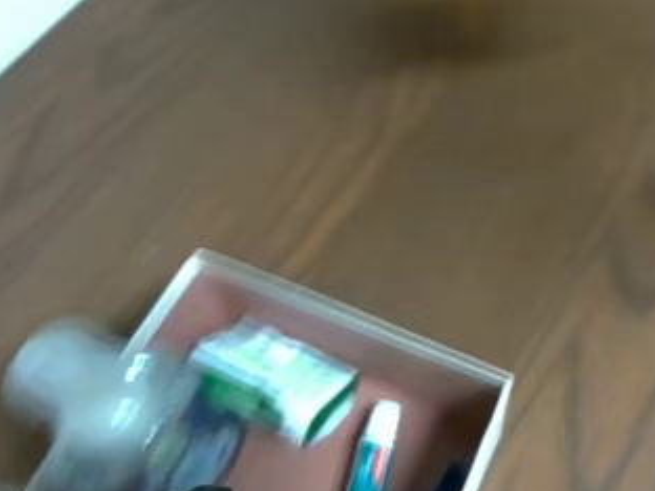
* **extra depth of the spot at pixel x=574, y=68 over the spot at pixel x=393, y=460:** 6 in
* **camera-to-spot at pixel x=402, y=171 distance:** 21 in
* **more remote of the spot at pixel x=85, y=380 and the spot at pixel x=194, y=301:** The spot at pixel x=194, y=301
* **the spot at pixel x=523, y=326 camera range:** 17 in
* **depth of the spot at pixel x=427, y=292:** 18 in
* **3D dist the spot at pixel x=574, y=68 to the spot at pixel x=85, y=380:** 18 in
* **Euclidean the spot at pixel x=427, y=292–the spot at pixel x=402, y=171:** 4 in
